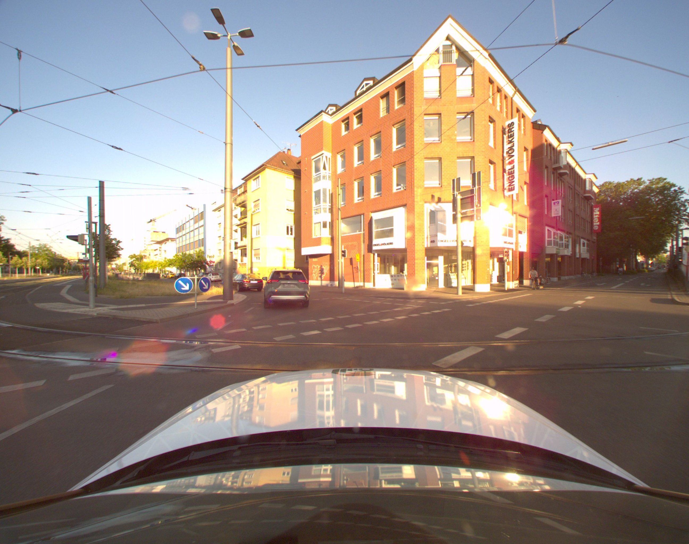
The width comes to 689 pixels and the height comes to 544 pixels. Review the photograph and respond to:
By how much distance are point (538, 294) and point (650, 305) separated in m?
5.68

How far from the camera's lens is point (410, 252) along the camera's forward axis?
1942cm

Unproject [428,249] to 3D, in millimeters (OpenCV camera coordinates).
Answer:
(6770, -1739, 21900)

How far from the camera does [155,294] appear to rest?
17.6 metres

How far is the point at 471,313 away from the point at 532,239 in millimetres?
21687

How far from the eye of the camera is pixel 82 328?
6910 mm

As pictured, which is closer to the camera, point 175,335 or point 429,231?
point 175,335

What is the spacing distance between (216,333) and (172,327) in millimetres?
1753

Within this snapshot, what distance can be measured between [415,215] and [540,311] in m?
11.4

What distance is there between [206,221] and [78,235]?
58.7 meters

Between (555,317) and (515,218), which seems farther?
(515,218)

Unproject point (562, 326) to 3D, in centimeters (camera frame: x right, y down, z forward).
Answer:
(561, 144, 678)

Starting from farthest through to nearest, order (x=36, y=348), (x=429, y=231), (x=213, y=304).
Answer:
(x=429, y=231) > (x=213, y=304) > (x=36, y=348)

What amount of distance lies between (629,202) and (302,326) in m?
76.3

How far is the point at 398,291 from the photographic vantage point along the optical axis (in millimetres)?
18153

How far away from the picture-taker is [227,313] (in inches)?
356

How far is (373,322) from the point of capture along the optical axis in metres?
7.43

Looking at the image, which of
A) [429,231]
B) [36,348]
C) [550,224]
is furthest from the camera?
[550,224]

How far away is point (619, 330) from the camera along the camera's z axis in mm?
6133

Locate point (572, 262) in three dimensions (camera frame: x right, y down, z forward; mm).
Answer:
(32558, -1180, 37595)

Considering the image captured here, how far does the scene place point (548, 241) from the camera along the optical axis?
2867 cm

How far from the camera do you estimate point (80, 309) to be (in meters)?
10.1

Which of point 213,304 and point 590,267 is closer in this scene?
point 213,304
